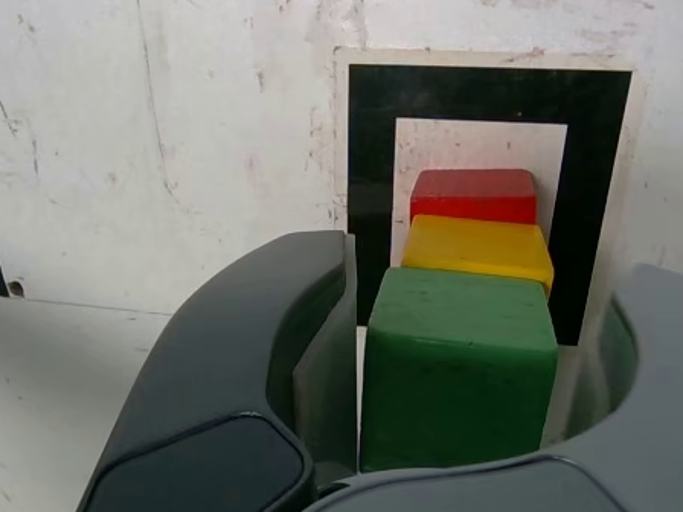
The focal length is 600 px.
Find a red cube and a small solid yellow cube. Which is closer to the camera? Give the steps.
Red cube: pixel (458, 194), depth ≈ 19.8 cm
Small solid yellow cube: pixel (455, 244), depth ≈ 16.9 cm
Comparison: 16.9 < 19.8
Closer: small solid yellow cube
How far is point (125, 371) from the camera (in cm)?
30.0
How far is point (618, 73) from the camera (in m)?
0.200
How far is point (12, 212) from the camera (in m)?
0.271
